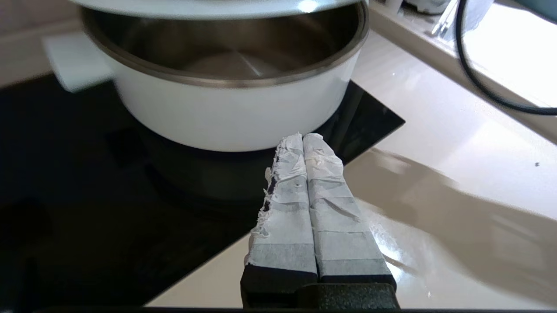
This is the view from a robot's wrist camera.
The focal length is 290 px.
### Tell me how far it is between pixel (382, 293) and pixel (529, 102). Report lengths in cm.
49.0 centimeters

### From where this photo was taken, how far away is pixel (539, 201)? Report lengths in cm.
33.3 centimeters

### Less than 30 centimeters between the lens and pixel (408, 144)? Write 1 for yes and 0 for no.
0

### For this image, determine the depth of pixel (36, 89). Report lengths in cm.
38.1 centimeters

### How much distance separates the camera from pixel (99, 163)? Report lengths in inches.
12.6 inches

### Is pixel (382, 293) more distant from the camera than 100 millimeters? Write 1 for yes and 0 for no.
0

